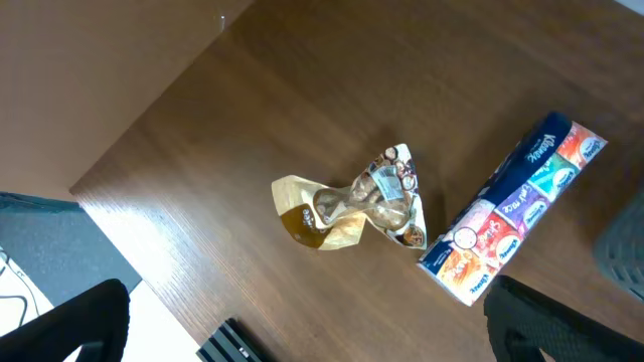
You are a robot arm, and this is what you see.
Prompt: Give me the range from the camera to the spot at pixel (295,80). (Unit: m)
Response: 0.544 m

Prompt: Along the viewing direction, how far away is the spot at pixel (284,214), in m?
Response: 0.445 m

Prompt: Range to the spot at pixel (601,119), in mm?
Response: 465 mm

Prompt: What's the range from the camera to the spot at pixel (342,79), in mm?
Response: 533 mm

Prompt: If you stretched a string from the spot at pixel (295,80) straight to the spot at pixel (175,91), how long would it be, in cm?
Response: 21.5 cm

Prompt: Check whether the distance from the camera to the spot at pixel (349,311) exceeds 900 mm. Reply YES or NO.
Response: NO

